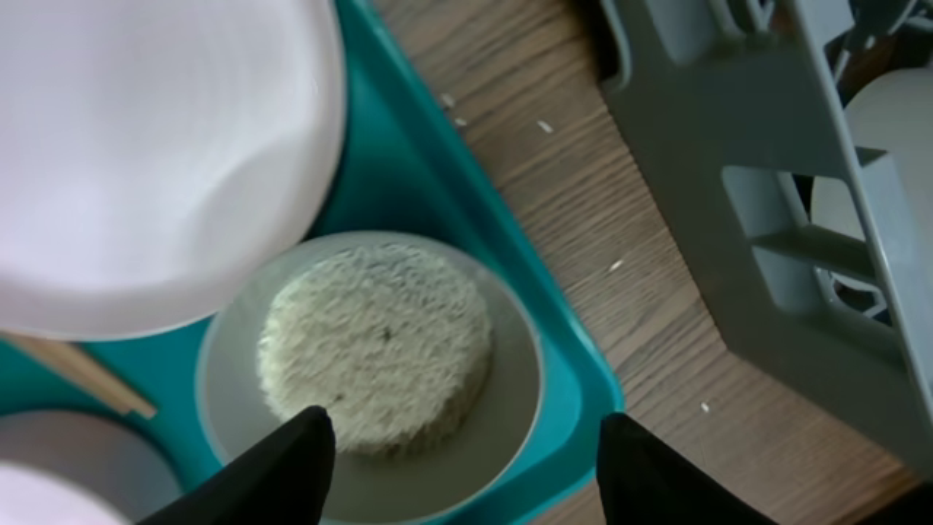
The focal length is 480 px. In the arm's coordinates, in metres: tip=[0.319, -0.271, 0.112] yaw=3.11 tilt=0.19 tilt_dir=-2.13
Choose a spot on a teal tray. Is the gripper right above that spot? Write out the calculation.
Teal tray: pixel (413, 187)
Going straight down, the gripper lands at: (441, 273)
Offset right in the image ≈ -0.011 m
Offset up in the image ≈ 0.035 m
Image right, in the arm's axes = (cos(yaw), sin(yaw)) = (cos(3.11), sin(3.11)) = (-1.000, 0.032)
Image up, in the arm's axes = (-sin(yaw), cos(yaw)) = (-0.032, -1.000)
Move = offset right * image right + offset up * image up = -0.011 * (-1.000, 0.032) + 0.035 * (-0.032, -1.000) = (0.010, -0.035) m
New position = tip + move = (0.319, -0.271) + (0.010, -0.035) = (0.329, -0.306) m
Length of the move = sqrt(0.010^2 + (-0.035)^2) = 0.036 m
Lined up (within 0.02 m)? 0.036 >= 0.02, so no
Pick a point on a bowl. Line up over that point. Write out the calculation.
Bowl: pixel (413, 489)
Going straight down, the gripper lands at: (441, 273)
Offset right in the image ≈ -0.013 m
Offset up in the image ≈ -0.085 m
Image right, in the arm's axes = (cos(yaw), sin(yaw)) = (cos(3.11), sin(3.11)) = (-1.000, 0.032)
Image up, in the arm's axes = (-sin(yaw), cos(yaw)) = (-0.032, -1.000)
Move = offset right * image right + offset up * image up = -0.013 * (-1.000, 0.032) + (-0.085) * (-0.032, -1.000) = (0.016, 0.085) m
New position = tip + move = (0.319, -0.271) + (0.016, 0.085) = (0.335, -0.186) m
Length of the move = sqrt(0.016^2 + 0.085^2) = 0.086 m
Already lined up (within 0.02 m)? 0.086 >= 0.02, so no
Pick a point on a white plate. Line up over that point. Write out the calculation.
White plate: pixel (172, 102)
Going straight down, the gripper lands at: (441, 273)
Offset right in the image ≈ -0.097 m
Offset up in the image ≈ 0.066 m
Image right, in the arm's axes = (cos(yaw), sin(yaw)) = (cos(3.11), sin(3.11)) = (-1.000, 0.032)
Image up, in the arm's axes = (-sin(yaw), cos(yaw)) = (-0.032, -1.000)
Move = offset right * image right + offset up * image up = -0.097 * (-1.000, 0.032) + 0.066 * (-0.032, -1.000) = (0.095, -0.069) m
New position = tip + move = (0.319, -0.271) + (0.095, -0.069) = (0.414, -0.340) m
Length of the move = sqrt(0.095^2 + (-0.069)^2) = 0.117 m
Already lined up (within 0.02 m)? 0.117 >= 0.02, so no
